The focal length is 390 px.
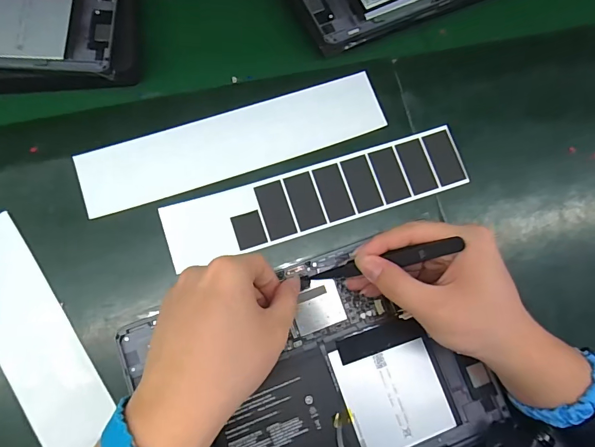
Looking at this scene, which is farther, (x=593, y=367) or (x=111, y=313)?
(x=111, y=313)

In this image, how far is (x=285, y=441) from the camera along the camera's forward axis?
27.9 cm

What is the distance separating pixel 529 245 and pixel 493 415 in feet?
0.49

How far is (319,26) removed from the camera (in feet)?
1.14

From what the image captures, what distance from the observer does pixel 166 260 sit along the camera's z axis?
0.32 meters

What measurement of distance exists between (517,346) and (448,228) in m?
0.09

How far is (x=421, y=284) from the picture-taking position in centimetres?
24.0

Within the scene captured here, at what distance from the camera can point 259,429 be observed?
278 millimetres

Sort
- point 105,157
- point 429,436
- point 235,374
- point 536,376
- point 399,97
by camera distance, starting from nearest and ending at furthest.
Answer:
point 235,374 → point 536,376 → point 429,436 → point 105,157 → point 399,97

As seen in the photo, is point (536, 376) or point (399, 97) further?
point (399, 97)

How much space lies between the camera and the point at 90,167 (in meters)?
0.33

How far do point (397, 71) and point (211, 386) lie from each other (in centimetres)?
31.5

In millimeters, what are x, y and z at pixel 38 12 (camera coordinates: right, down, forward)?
(-227, -185, 337)

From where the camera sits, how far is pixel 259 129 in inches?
13.79

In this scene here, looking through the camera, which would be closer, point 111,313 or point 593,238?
point 111,313

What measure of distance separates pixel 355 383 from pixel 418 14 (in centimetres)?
33.8

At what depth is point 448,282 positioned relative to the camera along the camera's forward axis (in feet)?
0.80

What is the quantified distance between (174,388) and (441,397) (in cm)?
20.2

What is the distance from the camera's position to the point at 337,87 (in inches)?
14.05

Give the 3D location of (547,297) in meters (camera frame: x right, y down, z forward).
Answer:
(0.222, 0.066, 0.343)

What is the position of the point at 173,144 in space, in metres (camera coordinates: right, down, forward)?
(-0.108, -0.069, 0.336)

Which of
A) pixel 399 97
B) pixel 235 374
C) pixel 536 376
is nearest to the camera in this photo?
pixel 235 374

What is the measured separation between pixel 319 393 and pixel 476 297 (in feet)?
0.44
